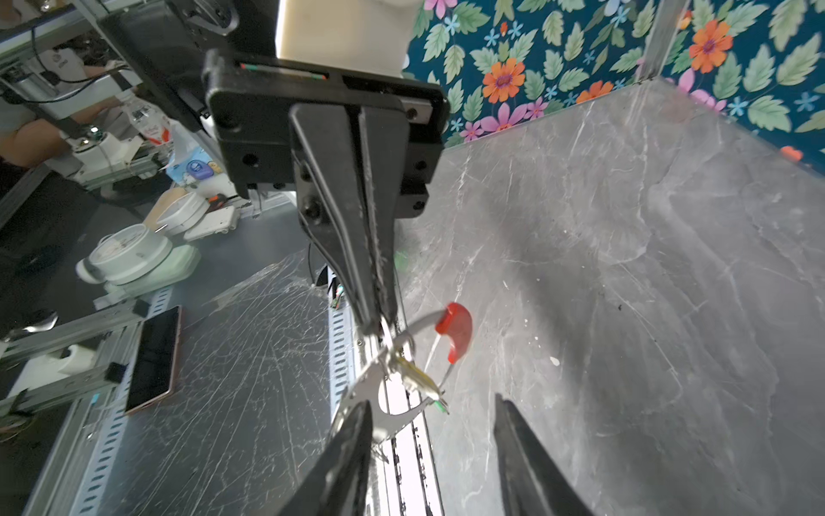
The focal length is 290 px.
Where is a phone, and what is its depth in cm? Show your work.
Pixel: (153, 373)
Endpoints: (147, 406), (167, 310)
Size in the image = sqrt((167 - 147)^2 + (406 - 310)^2) = 98 px
True size ≈ 16.1 cm
Distance = focal length * true size / size in the image = 290 * 16.1 / 98 = 47.6 cm
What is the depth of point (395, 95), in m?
0.138
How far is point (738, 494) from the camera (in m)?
0.293
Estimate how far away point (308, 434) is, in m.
0.396
